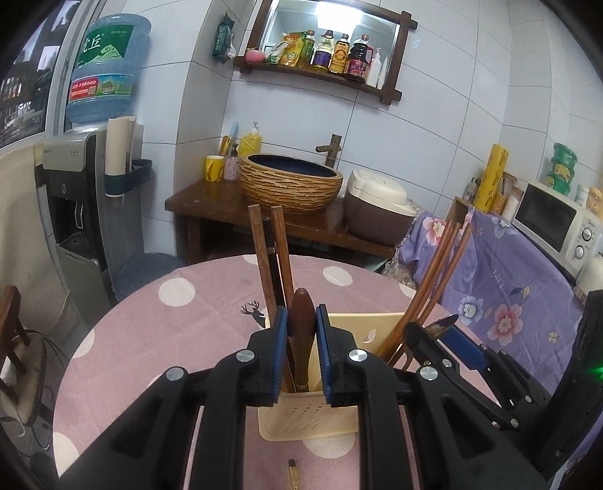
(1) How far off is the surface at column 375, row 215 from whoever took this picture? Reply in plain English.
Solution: 64.7 centimeters from the camera.
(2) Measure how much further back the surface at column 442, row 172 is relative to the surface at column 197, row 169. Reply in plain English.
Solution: Around 16.1 centimeters deeper.
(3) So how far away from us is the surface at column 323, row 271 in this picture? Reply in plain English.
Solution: 51.7 centimeters from the camera.
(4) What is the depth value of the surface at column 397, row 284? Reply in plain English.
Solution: It's roughly 53.6 centimeters from the lens.
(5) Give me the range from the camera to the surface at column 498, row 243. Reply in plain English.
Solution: Maybe 70.9 centimeters.
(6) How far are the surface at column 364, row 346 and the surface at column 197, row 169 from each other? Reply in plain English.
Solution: They're about 92.3 centimeters apart.
